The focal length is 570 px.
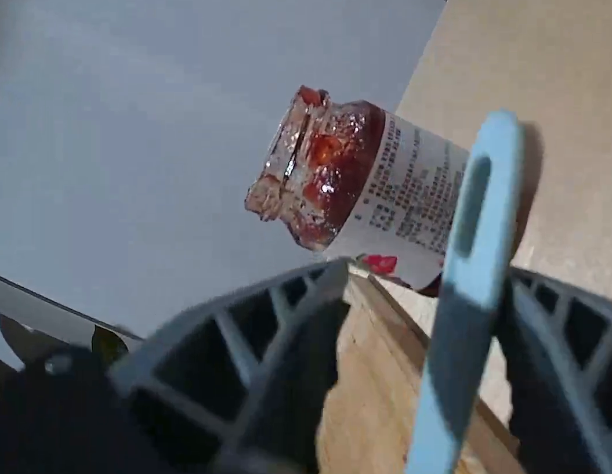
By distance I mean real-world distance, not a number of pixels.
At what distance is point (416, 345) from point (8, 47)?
1.787 m

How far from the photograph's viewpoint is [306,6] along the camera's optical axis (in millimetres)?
1486

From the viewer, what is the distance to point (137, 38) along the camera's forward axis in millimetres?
1481

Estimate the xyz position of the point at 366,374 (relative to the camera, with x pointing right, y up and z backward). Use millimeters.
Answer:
(24, -56, -240)

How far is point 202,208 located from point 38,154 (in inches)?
19.61

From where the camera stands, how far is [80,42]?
5.421 ft

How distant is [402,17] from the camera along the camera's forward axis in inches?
59.27

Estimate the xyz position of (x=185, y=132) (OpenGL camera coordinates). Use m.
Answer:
(-0.366, 0.297, -1.721)

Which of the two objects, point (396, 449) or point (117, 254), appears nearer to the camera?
point (396, 449)

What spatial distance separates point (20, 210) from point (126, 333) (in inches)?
18.77

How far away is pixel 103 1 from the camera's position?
145.7cm

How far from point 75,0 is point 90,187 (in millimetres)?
543

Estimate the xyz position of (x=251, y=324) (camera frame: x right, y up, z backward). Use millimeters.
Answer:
(-9, -14, -99)

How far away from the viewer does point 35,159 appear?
1.718 metres

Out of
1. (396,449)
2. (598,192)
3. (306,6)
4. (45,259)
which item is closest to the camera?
(598,192)

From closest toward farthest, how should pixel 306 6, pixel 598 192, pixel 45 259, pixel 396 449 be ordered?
pixel 598 192
pixel 396 449
pixel 306 6
pixel 45 259

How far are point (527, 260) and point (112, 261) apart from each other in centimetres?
173.4

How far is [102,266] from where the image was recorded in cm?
179.5

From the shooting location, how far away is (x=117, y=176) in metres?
1.740

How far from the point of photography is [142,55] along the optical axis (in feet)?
5.470

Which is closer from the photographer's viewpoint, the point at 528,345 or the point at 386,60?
the point at 528,345

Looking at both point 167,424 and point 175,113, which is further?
point 175,113

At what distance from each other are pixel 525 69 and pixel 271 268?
5.268 ft
